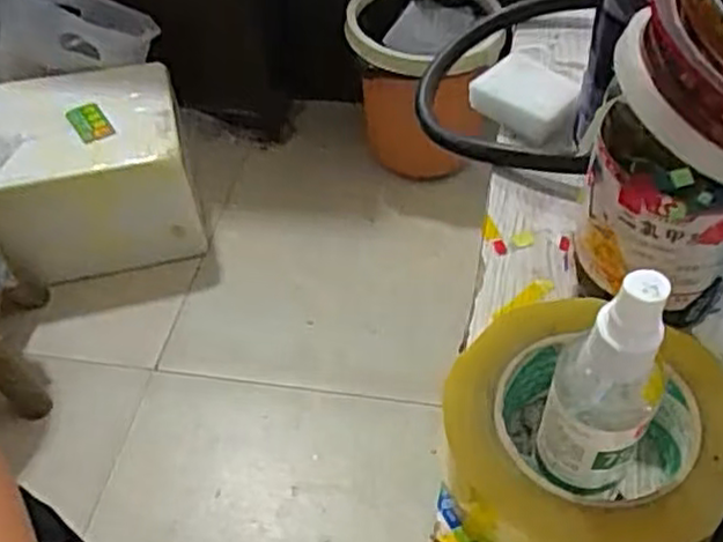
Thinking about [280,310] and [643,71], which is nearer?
[643,71]

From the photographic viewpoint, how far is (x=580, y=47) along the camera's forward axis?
1.913 feet

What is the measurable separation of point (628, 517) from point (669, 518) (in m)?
0.015

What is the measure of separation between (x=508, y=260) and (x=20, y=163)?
1.079 m

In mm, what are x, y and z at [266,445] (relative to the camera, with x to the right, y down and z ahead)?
(-142, 264, 1220)

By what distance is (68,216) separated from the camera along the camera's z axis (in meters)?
1.366

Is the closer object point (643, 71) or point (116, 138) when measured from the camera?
point (643, 71)

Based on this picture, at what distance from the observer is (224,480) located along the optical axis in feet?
3.865

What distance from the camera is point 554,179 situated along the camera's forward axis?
1.549ft

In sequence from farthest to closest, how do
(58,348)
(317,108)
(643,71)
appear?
(317,108), (58,348), (643,71)

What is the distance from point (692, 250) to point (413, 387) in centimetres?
93.1

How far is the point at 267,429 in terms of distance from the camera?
1.240 m

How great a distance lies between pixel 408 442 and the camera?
1214 mm

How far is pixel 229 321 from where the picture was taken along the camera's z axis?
137.9 centimetres

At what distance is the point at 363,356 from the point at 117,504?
1.393 ft

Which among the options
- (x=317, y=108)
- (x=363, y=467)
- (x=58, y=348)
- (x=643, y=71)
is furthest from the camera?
(x=317, y=108)

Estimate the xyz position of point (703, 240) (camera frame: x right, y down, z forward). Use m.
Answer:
(0.150, -0.013, 0.343)

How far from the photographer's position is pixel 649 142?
0.318 m

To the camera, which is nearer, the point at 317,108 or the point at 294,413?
the point at 294,413

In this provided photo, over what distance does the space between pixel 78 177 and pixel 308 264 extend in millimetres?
397

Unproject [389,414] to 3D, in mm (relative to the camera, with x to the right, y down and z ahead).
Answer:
(43, 223, 1246)

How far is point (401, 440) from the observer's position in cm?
121.7

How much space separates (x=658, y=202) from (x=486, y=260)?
4.96 inches
